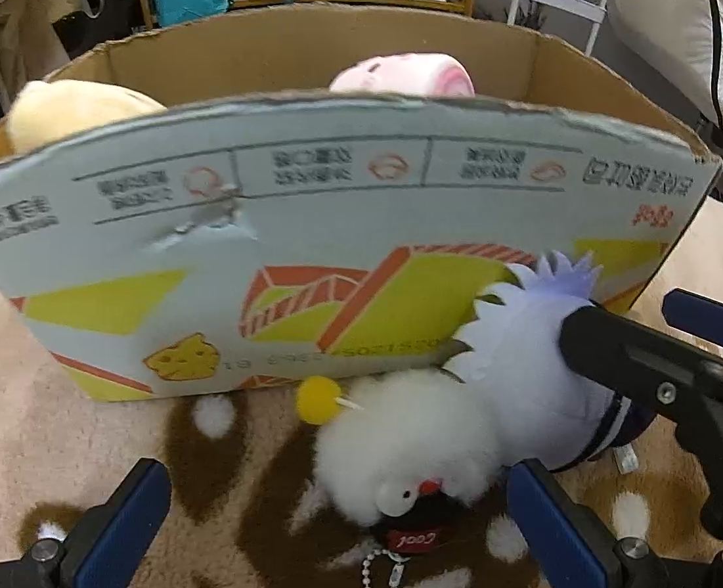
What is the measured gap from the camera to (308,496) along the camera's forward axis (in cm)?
13.3

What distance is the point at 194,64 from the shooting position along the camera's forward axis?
17.1 cm

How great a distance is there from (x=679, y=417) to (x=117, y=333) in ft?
0.501

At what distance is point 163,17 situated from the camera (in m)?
0.618

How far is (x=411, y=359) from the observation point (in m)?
0.151

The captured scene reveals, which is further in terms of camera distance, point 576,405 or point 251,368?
point 251,368

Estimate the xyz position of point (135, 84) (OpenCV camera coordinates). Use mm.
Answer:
(-115, -115, 169)

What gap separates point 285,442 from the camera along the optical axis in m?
0.144

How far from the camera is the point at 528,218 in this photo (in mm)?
104

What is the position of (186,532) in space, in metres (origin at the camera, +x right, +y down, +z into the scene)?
(-0.063, 0.084, 0.116)

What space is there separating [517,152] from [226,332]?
9.5 centimetres

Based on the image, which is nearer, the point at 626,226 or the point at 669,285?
the point at 626,226

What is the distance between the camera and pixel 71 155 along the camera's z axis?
0.206 feet

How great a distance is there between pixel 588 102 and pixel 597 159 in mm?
111

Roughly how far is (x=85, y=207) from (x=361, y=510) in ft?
0.354

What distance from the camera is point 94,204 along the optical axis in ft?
0.241

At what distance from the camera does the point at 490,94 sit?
0.698 feet

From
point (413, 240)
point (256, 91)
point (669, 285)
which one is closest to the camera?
point (413, 240)

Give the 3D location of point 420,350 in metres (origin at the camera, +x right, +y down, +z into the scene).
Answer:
(0.022, 0.020, 0.147)

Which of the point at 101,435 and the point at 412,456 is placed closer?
the point at 412,456

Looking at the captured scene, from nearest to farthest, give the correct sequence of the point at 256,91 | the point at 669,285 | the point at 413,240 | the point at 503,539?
the point at 413,240 < the point at 503,539 < the point at 256,91 < the point at 669,285

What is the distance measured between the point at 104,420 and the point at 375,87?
176 millimetres

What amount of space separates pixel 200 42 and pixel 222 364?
15.9 centimetres
